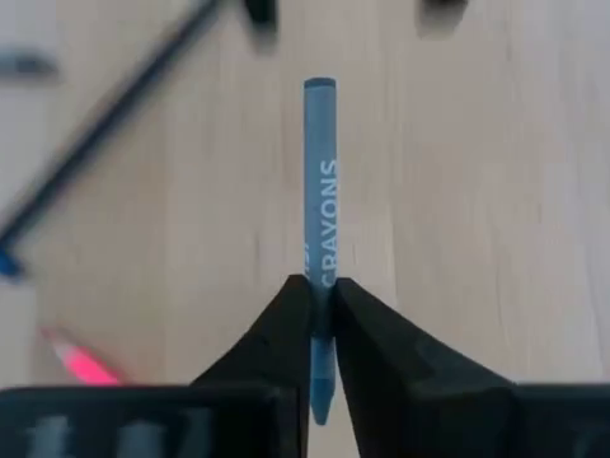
**Which vertical way does the arm shift, in its camera's picture, to aim straight at the grey-blue crayon seen at x=317, y=166? Use a full sentence.**
In the wrist camera frame, the gripper points at the grey-blue crayon seen at x=317, y=166 by going up.

